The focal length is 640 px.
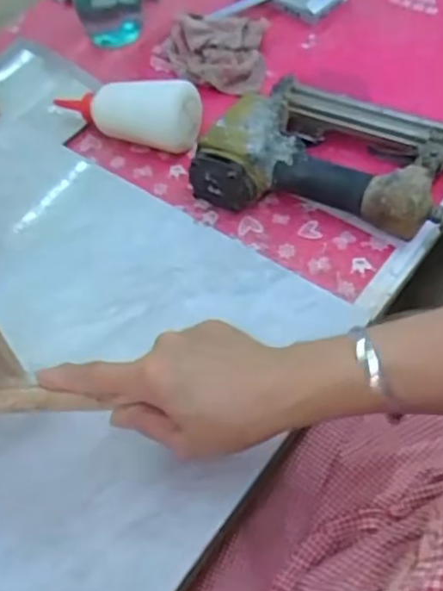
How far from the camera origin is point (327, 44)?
2.361ft

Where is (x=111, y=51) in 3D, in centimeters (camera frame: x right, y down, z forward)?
(-12.9, -28.4, 74.0)

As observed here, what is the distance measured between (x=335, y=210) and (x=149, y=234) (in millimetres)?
164

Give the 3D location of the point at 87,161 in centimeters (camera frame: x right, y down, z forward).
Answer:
(-12.9, -12.9, 61.0)

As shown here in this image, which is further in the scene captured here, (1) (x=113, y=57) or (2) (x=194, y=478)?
(1) (x=113, y=57)

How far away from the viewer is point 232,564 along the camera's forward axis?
55.7 centimetres

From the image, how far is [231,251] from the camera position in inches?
21.33

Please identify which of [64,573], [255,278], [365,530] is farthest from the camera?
[255,278]

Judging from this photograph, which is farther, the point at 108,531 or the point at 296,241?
the point at 296,241

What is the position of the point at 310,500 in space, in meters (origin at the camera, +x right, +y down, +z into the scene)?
(0.069, 0.160, 0.508)

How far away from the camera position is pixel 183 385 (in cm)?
37.4

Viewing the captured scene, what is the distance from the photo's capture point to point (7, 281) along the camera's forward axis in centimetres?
52.7

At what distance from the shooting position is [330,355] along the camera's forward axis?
15.01 inches

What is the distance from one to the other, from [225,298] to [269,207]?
0.370ft

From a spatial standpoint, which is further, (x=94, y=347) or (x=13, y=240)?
(x=13, y=240)

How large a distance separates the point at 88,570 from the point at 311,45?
57.9cm

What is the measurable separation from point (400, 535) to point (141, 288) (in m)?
0.262

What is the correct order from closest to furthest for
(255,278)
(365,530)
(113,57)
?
1. (365,530)
2. (255,278)
3. (113,57)

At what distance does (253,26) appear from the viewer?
73.3cm

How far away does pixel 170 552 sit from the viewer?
41.0 centimetres

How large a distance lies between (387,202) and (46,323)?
287mm

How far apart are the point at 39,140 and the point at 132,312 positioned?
0.775ft

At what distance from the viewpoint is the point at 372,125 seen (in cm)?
59.7
